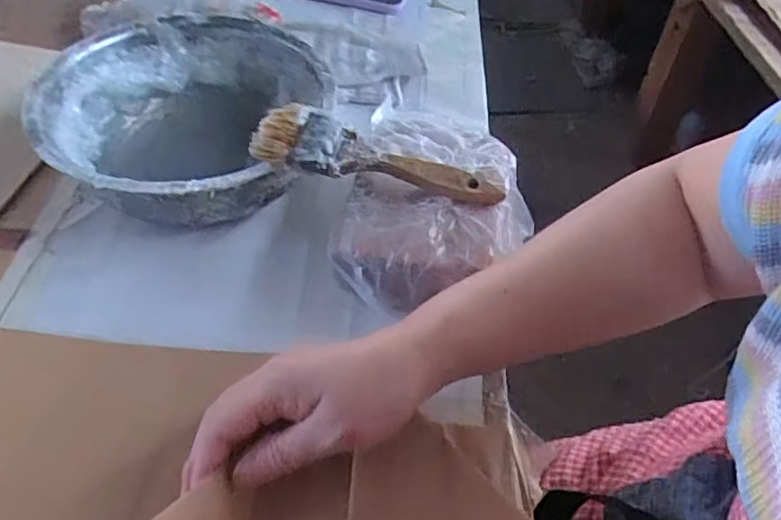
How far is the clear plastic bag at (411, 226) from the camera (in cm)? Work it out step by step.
Opposite edges: (402, 109), (402, 315)
Physical size across the view ≈ 16.1 cm
Size in the image = 315 - 109 = 206 px
Focal length ≈ 580 px
Distance from the camera = focal length * physical size / size in the image = 580 * 16.1 / 206 = 45.3 cm
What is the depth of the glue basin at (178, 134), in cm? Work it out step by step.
Opposite edges: (22, 105), (333, 105)
Physical size across the view ≈ 25.8 cm
Size in the image = 333 - 22 = 311 px
Distance from the camera = focal length * physical size / size in the image = 580 * 25.8 / 311 = 48.1 cm
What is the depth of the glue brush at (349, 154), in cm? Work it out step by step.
Opposite edges: (248, 144), (506, 194)
Physical size across the view ≈ 18.6 cm
Size in the image = sqrt((506 - 248)^2 + (194 - 144)^2) = 263 px
Distance from the camera = focal length * physical size / size in the image = 580 * 18.6 / 263 = 41.0 cm
